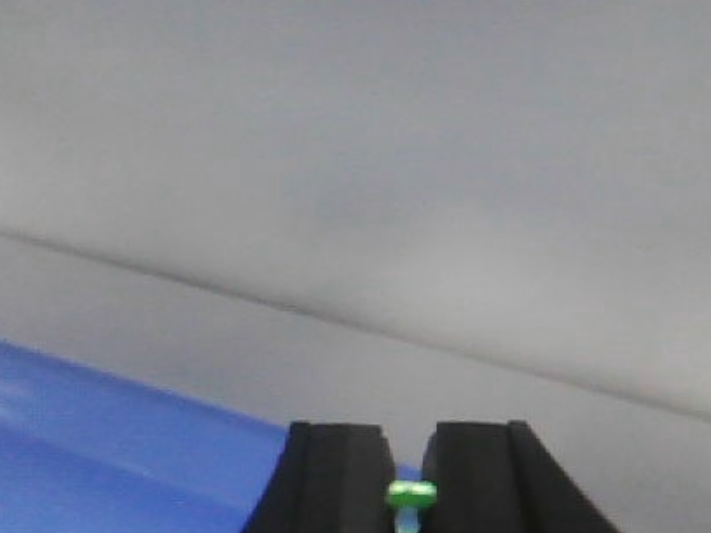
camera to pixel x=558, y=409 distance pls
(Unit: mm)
477 mm
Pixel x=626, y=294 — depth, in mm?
488 mm
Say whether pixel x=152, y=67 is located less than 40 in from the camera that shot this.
yes
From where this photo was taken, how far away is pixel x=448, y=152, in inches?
20.1 in
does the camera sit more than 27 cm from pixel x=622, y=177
yes
